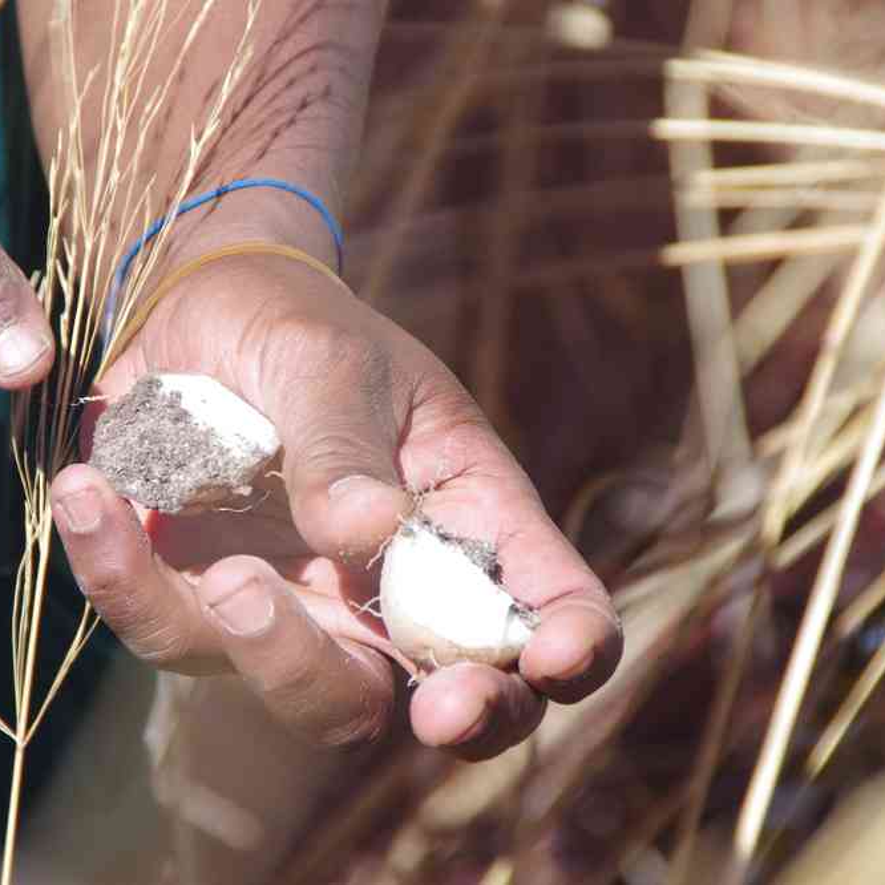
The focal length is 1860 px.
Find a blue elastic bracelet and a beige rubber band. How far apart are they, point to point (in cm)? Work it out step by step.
Blue elastic bracelet: pixel (206, 199), depth ≈ 45.5 cm
Beige rubber band: pixel (192, 270), depth ≈ 44.1 cm
Offset in the image plane ≈ 1.9 cm
Depth offset = 45.5 − 44.1 = 1.4 cm
Distance = √(offset in the image plane² + depth offset²) = √(1.9² + 1.4²) = 2.4 cm
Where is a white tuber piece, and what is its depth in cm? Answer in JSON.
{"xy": [182, 443], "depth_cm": 40.4}
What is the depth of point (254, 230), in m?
0.448
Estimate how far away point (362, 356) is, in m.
0.399
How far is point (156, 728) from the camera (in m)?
0.498
